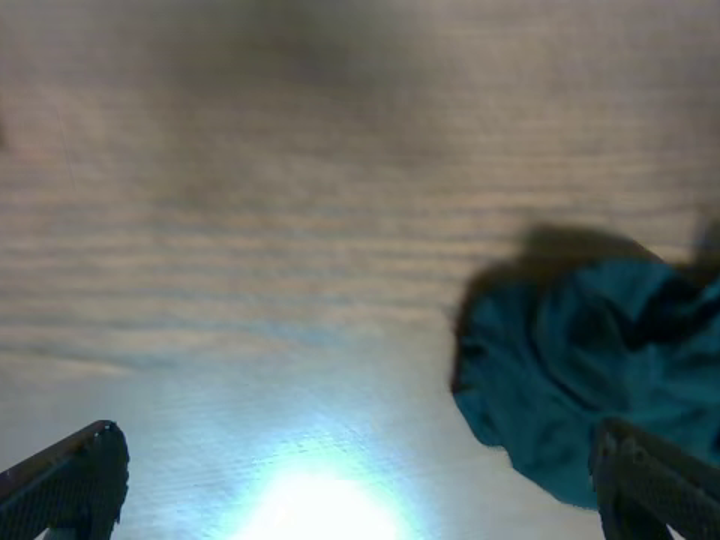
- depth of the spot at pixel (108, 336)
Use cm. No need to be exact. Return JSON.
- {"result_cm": 24}
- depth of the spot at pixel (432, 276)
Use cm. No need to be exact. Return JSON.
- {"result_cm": 27}
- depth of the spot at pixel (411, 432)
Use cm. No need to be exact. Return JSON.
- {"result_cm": 27}
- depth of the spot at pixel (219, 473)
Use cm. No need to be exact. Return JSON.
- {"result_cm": 25}
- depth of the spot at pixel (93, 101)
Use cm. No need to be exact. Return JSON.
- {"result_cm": 23}
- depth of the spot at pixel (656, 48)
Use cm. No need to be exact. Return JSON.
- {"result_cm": 30}
